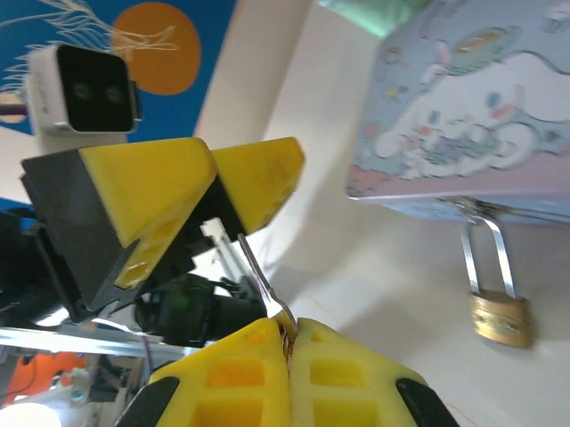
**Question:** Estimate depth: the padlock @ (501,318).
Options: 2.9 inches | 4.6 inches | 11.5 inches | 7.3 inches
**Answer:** 7.3 inches

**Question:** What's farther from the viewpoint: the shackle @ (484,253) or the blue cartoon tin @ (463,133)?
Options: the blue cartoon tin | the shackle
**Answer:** the shackle

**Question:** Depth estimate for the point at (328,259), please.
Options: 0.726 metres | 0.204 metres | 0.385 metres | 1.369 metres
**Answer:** 0.385 metres

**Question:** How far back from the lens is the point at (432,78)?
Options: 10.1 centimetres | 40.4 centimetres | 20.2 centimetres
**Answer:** 20.2 centimetres

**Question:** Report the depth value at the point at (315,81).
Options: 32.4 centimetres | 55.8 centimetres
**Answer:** 55.8 centimetres

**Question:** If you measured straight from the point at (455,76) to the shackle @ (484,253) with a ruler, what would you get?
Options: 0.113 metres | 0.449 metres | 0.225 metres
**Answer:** 0.113 metres

